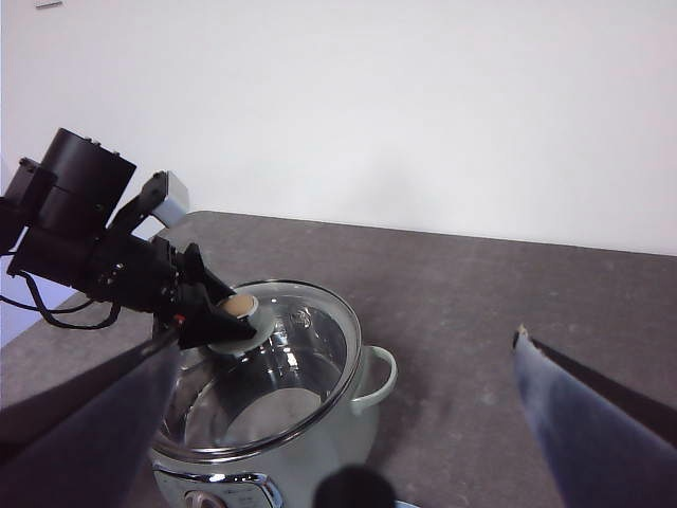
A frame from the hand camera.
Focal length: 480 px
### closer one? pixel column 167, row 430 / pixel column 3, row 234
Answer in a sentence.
It looks like pixel column 3, row 234 is nearer.

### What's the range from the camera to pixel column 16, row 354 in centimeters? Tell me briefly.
Depth: 76.6 centimeters.

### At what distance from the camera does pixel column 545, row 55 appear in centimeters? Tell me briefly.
Estimated at 64.6 centimeters.

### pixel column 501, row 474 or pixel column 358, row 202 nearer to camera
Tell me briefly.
Closer: pixel column 501, row 474

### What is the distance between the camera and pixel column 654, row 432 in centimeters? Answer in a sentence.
Its depth is about 8.2 centimeters.

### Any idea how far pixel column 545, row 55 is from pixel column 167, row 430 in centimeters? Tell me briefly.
Just about 65.2 centimeters.

